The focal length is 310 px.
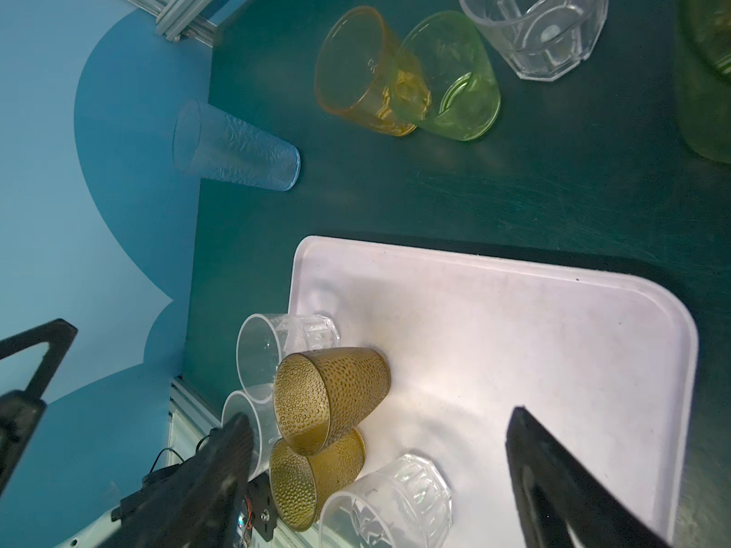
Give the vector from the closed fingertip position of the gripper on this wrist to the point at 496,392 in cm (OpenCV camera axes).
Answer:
(10.7, 4.6, 16.0)

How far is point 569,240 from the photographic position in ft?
0.74

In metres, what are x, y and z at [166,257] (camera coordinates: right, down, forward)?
(-0.422, -0.035, 0.662)

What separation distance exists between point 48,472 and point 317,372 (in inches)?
26.98

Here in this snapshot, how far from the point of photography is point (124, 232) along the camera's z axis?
23.96 inches

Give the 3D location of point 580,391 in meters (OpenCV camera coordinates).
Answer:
(0.152, 0.077, 0.220)

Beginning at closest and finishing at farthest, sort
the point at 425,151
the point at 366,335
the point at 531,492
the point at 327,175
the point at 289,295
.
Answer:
the point at 531,492 < the point at 425,151 < the point at 366,335 < the point at 327,175 < the point at 289,295

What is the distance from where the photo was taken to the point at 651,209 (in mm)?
195

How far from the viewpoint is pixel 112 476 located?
2.187 feet

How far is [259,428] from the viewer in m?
0.32

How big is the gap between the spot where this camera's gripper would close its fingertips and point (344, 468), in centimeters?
25.1

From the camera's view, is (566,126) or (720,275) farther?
(566,126)

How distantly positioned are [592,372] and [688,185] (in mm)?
127

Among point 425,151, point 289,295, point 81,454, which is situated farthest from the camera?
point 81,454

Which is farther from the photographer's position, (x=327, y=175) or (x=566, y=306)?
(x=327, y=175)

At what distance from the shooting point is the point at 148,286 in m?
0.65

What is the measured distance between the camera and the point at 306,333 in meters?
0.34

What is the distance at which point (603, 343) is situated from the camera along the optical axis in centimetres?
21.1

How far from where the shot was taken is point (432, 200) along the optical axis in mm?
299

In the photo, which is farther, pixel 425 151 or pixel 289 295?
pixel 289 295

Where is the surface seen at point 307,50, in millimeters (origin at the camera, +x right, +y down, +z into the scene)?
(-86, -309, 435)

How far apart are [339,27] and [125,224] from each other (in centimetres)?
57.6

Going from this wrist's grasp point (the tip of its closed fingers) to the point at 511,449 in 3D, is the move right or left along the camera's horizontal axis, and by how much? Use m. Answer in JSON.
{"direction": "right", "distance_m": 0.043}

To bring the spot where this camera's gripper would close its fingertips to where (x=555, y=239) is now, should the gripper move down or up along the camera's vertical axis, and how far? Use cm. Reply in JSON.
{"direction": "up", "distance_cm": 6.9}

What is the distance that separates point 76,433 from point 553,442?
83.2cm

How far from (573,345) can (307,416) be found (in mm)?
212

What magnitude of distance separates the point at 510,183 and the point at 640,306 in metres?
0.12
